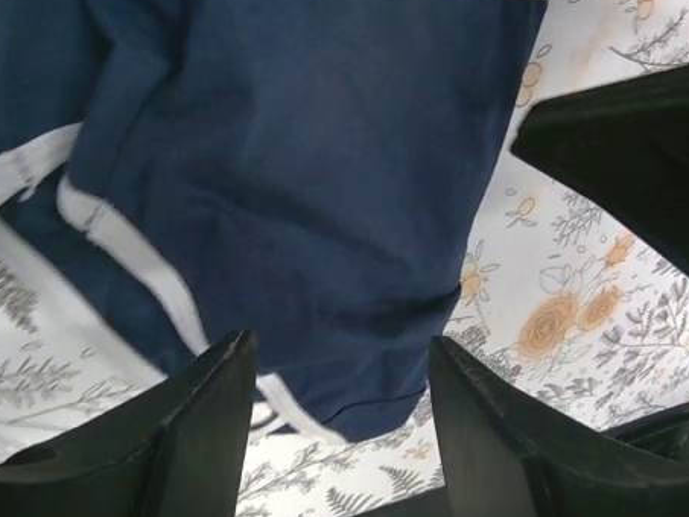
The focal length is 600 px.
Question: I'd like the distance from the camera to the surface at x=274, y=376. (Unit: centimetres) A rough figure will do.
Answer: In this image, the depth of the surface at x=274, y=376 is roughly 21 centimetres.

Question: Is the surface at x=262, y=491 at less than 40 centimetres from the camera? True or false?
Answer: true

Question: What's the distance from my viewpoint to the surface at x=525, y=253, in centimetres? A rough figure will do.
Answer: The surface at x=525, y=253 lies at roughly 27 centimetres from the camera.

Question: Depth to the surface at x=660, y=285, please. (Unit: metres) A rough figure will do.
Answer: The estimated depth of the surface at x=660, y=285 from the camera is 0.36 metres.

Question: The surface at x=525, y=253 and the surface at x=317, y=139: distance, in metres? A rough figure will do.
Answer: The estimated distance from the surface at x=317, y=139 to the surface at x=525, y=253 is 0.14 metres.

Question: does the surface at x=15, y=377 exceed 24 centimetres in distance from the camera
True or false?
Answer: false

